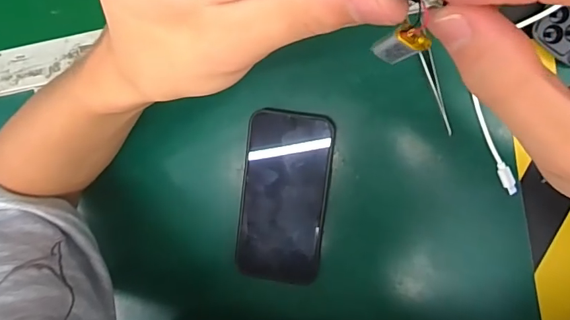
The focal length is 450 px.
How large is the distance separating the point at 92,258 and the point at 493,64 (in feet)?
1.077

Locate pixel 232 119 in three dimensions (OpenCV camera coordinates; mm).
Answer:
(-49, -38, 415)

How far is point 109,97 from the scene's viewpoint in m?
0.199

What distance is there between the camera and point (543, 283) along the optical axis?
1.224 ft

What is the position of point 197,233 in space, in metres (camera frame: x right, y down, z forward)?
(-0.088, 0.074, 0.451)

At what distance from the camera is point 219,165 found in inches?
17.34

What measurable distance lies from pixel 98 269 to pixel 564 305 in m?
0.383

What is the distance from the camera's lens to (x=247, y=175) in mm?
393

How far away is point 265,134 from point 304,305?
0.603 feet

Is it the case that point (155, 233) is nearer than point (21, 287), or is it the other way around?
point (21, 287)

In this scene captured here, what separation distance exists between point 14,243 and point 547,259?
40.9 centimetres

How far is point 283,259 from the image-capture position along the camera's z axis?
0.396 meters

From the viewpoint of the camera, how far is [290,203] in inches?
15.25

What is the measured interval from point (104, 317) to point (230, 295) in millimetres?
140

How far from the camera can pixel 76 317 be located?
12.02 inches

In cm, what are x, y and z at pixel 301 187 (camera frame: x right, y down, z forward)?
(1.4, 2.3, 38.5)

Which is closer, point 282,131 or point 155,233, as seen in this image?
point 282,131

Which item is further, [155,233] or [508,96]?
[155,233]

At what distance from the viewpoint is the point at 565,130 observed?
0.410 ft

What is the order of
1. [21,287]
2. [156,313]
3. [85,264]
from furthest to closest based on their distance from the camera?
[156,313] > [85,264] > [21,287]

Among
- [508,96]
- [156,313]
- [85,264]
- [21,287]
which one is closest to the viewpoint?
[508,96]

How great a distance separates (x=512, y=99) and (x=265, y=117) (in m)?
0.275

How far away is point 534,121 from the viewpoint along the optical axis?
0.413 feet
